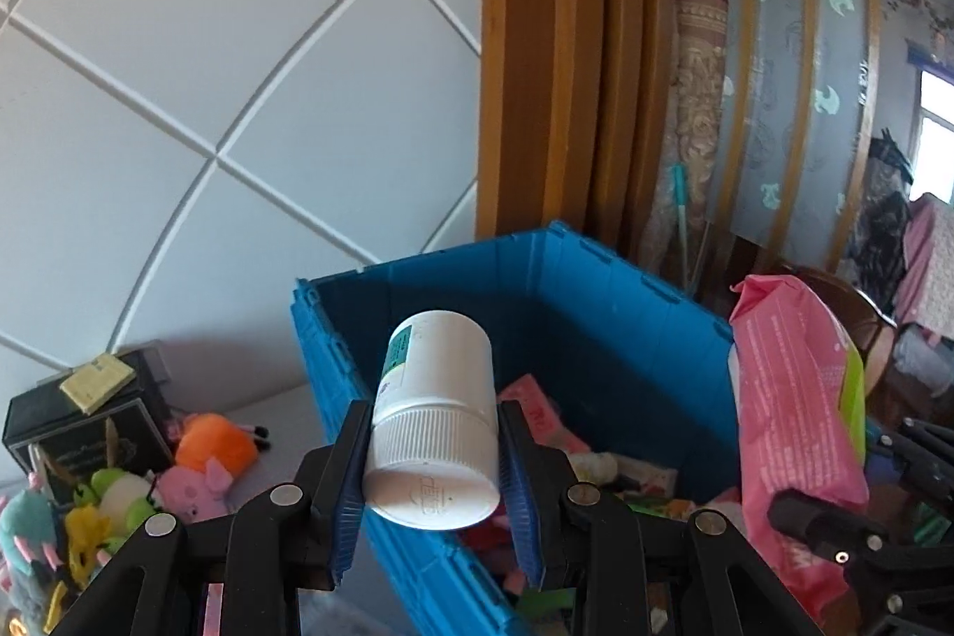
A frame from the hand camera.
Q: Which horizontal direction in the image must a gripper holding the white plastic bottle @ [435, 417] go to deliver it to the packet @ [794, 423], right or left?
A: right
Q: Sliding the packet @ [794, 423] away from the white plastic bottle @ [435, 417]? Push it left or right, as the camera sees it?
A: right
